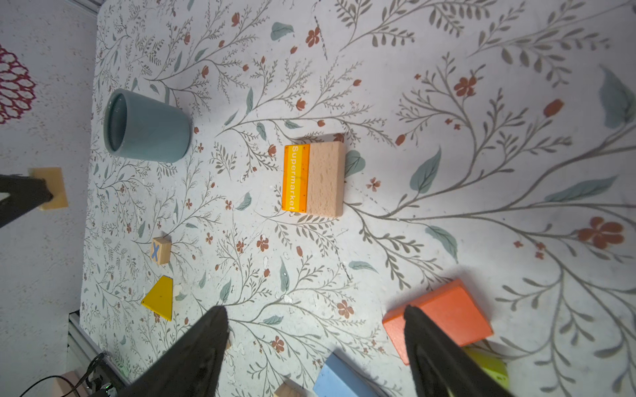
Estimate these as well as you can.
> After exchanging the two side halves of this picture, would the left half contain the teal cup?
[a] no [b] yes
a
> A curtain is lowered over the photo from its top edge. Which of the teal cup or the plain natural wood block seen at [162, 245] gets covered first?
[a] the plain natural wood block [b] the teal cup
b
> When the teal cup is dragged toward the photo's centre, which side of it leads, right or left?
[a] right [b] left
a
> Scanning upward from the bottom edge of the image, which of the teal cup or the red-orange block seen at [449, 305] do you hit last?
[a] the red-orange block [b] the teal cup
b
> Shove the red-orange block seen at [449, 305] away from the plain natural wood block seen at [162, 245]: does it go right or left in this picture?
[a] right [b] left
a
> Which sits closer to the frame's left border: the plain natural wood block seen at [162, 245] or the red-orange block seen at [449, 305]?
[a] the plain natural wood block [b] the red-orange block
a
